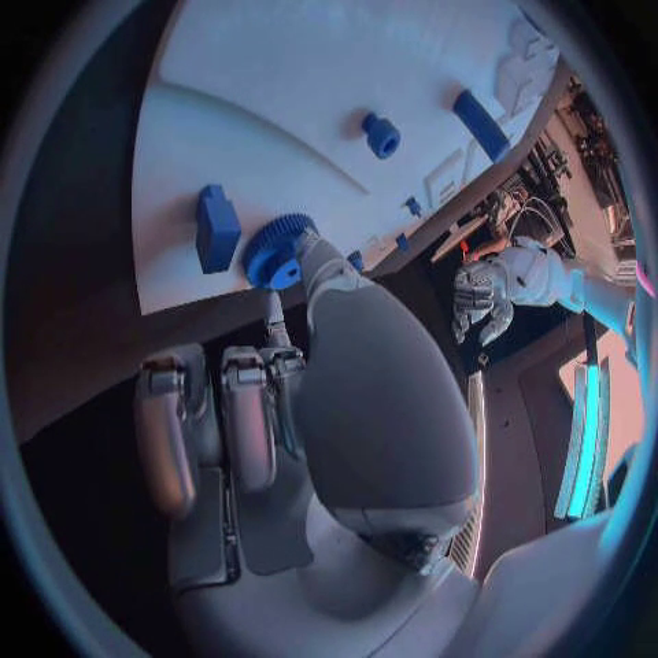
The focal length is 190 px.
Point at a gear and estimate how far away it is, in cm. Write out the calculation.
Location: (280, 250)
Endpoints: (264, 288), (288, 215)
Apparent size = √((288 − 264)² + (288 − 215)²) = 77 px
Actual size ≈ 4.6 cm
Depth = focal length × actual size ÷ apparent size = 190 × 4.6 ÷ 77 = 11.4 cm
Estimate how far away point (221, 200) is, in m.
0.06
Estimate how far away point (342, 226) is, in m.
0.16
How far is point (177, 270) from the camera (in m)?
0.09
